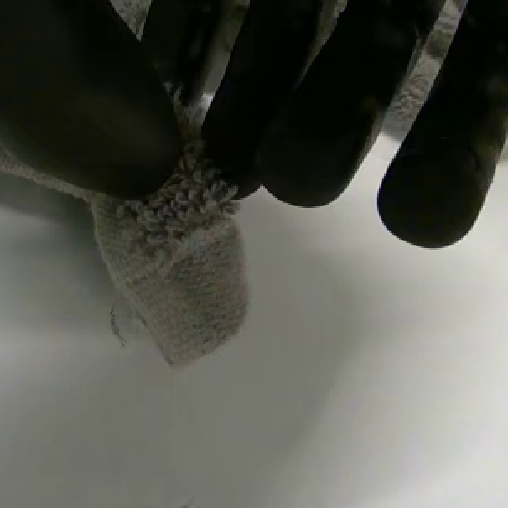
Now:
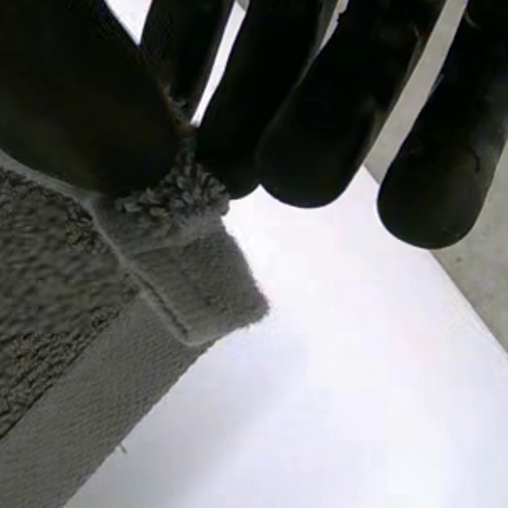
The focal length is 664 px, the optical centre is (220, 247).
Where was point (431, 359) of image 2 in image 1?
out of view
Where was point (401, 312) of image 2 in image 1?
out of view
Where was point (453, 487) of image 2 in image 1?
out of view
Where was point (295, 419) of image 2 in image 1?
out of view
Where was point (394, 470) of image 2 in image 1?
out of view
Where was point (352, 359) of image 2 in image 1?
out of view
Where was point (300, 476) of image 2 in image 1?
out of view
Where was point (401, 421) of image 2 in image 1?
out of view
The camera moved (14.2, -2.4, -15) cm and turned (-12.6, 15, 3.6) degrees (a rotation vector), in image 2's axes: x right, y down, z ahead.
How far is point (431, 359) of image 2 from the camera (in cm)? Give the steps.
Same point in image 1: out of view, so can't triangulate
Estimated depth ≈ 55.2 cm
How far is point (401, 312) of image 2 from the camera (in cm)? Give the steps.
Same point in image 1: out of view, so can't triangulate
Estimated depth ≈ 56.5 cm
